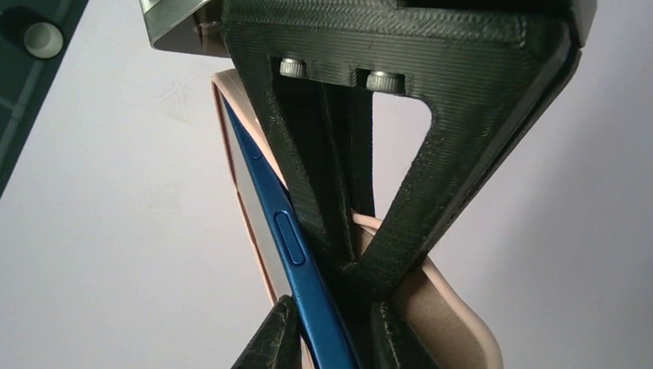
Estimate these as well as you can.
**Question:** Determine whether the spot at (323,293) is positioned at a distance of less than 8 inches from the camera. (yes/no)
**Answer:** Yes.

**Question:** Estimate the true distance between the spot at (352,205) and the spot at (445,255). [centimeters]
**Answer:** 36.2

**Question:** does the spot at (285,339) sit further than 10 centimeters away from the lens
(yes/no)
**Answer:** No.

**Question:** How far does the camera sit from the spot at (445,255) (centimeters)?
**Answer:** 43.4

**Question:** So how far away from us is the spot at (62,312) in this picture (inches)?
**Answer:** 22.0

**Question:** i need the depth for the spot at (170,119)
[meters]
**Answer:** 0.521

